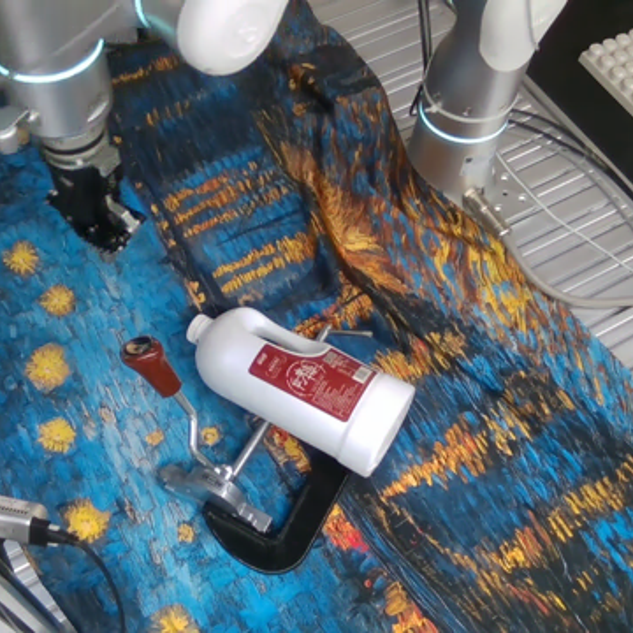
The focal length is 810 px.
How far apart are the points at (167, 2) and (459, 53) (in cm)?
48.2
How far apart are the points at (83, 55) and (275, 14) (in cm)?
17.4
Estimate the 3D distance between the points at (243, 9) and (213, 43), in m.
0.035
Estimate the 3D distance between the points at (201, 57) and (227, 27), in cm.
3.2
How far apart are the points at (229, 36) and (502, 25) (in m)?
0.415
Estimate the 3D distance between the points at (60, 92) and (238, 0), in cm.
19.5
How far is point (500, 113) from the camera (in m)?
1.077
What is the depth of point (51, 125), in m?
0.756
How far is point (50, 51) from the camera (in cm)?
68.5
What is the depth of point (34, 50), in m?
0.680
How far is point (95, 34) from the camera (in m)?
0.718
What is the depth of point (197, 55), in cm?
65.5
